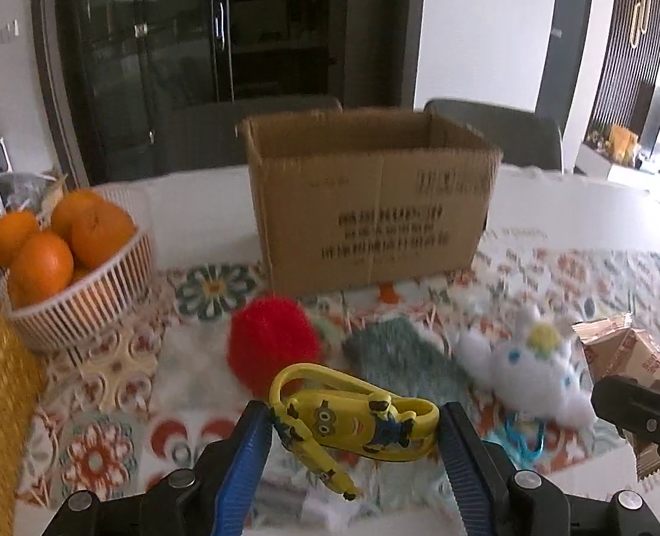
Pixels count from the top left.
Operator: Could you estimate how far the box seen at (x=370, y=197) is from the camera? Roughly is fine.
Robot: roughly 313 mm
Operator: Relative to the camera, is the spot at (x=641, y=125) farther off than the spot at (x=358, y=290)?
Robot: yes
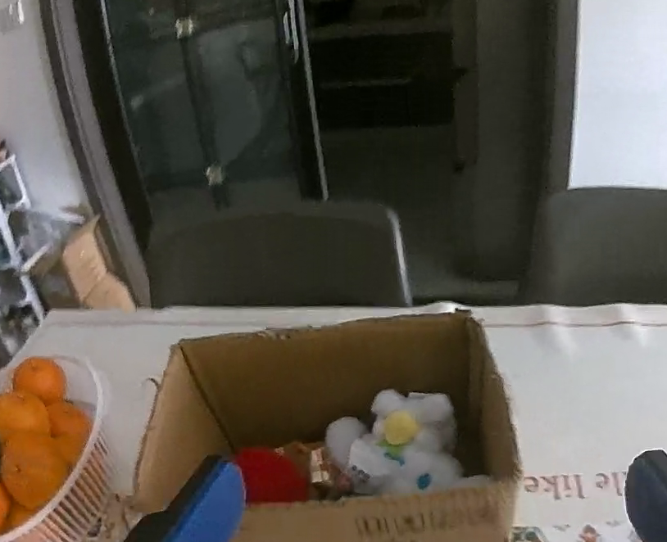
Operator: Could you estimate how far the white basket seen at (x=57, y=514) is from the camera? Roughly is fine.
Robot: roughly 368 mm
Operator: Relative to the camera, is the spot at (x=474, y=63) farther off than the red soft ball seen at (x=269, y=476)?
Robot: yes
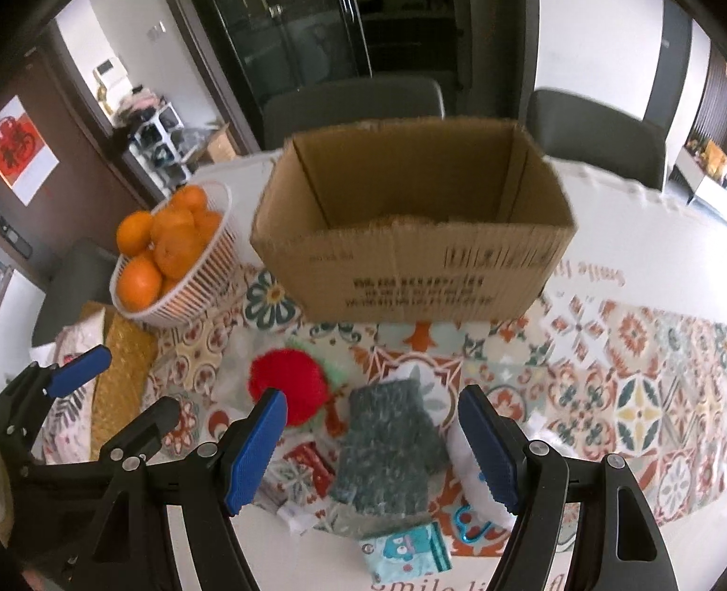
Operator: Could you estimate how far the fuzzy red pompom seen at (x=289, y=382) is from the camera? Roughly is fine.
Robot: roughly 233 mm
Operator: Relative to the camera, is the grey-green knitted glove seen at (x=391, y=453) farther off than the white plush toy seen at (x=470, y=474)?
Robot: yes
